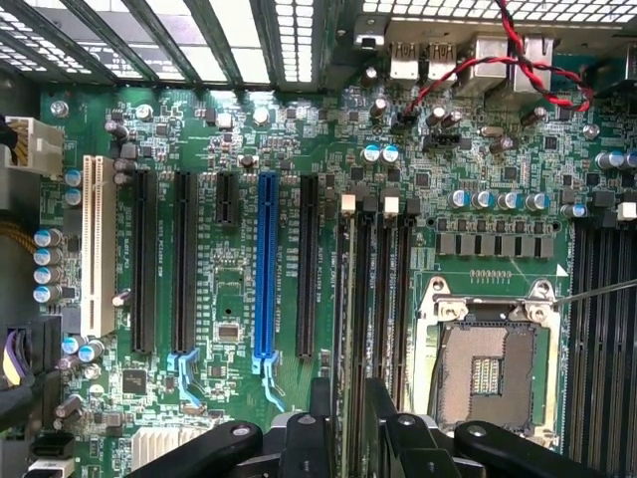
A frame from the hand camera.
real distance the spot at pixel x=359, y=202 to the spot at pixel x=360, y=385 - 0.094 m.
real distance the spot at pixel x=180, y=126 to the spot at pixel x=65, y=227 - 0.076 m.
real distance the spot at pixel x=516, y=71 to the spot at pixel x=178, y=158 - 0.163 m.
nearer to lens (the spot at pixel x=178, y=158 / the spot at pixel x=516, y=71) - The spot at pixel x=516, y=71.
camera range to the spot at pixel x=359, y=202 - 0.197 m.
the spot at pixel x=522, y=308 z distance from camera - 0.203 m.
